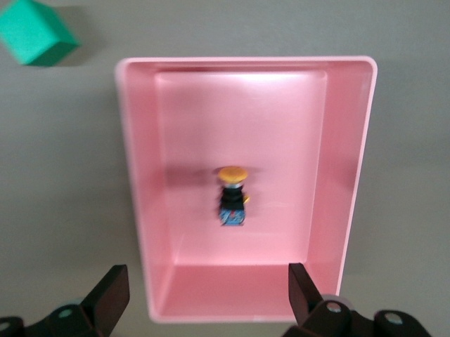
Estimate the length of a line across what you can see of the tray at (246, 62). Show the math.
Actual size ≈ 24.6 cm
Edges: (132, 190), (356, 188)
Size in the image = sqrt((356 - 132)^2 + (190 - 188)^2) = 224 px
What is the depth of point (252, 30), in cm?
32.7
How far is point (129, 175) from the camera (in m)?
0.39
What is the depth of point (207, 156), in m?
0.38
